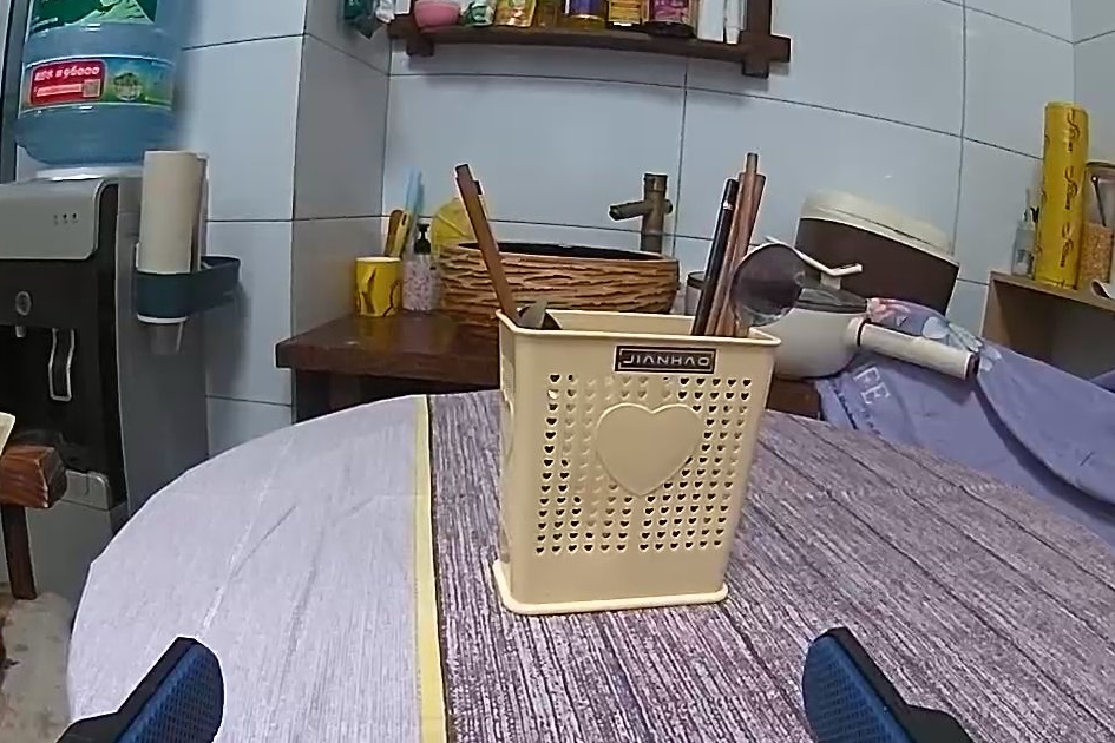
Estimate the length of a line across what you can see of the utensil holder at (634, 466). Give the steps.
Physical span ~ 13.4 cm
Edge pixels: (501, 461), (749, 466)
Span in the image = sqrt((749 - 501)**2 + (466 - 461)**2) = 248 px
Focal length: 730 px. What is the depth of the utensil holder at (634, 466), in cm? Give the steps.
Depth = focal length * physical span / span in the image = 730 * 13.4 / 248 = 39.4 cm
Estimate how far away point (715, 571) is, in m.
0.401
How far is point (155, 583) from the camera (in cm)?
38.0
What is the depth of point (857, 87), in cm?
120.7
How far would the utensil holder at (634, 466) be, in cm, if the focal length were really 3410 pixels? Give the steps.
Depth = focal length * physical span / span in the image = 3410 * 13.4 / 248 = 184.2 cm
